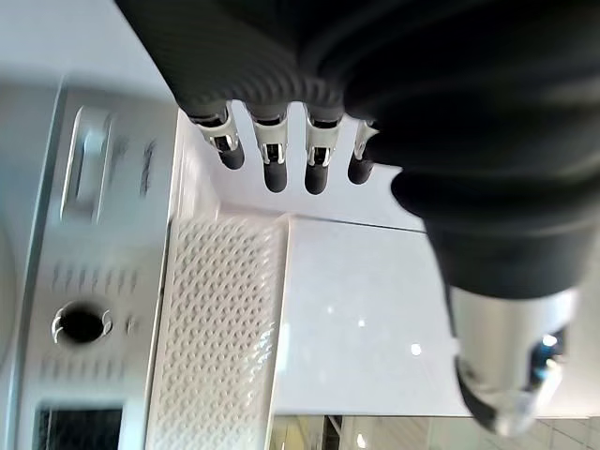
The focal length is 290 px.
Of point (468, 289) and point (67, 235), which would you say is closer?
point (468, 289)

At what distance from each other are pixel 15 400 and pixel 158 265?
0.206 meters

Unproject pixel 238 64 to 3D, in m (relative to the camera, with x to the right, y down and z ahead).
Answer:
(-0.017, -0.044, 0.072)

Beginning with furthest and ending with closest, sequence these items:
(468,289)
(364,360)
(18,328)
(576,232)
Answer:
(364,360)
(18,328)
(468,289)
(576,232)

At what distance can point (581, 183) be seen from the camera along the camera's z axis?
0.198ft

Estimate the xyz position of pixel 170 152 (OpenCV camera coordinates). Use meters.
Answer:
(-0.170, -0.112, 0.363)

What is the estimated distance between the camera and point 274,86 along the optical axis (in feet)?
0.261

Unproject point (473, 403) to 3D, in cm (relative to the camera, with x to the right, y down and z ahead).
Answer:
(8.1, 7.8, 14.1)

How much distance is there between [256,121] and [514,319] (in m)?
0.127

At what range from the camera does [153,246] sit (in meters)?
0.356

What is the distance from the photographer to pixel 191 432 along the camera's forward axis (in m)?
0.381

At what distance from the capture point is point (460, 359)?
130mm

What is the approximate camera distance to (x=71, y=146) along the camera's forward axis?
332 millimetres

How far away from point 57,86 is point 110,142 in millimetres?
81

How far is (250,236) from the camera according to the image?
41.4 cm

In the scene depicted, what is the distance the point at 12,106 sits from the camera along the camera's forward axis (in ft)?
1.038

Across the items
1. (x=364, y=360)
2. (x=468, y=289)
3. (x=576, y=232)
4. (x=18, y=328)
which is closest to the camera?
(x=576, y=232)

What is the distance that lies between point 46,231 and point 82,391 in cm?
18.6

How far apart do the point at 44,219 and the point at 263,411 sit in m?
0.353

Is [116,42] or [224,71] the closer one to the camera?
[224,71]

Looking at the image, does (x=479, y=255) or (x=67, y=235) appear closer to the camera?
(x=479, y=255)

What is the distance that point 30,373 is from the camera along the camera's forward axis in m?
0.318

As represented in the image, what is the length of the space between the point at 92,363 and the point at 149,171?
0.234 m
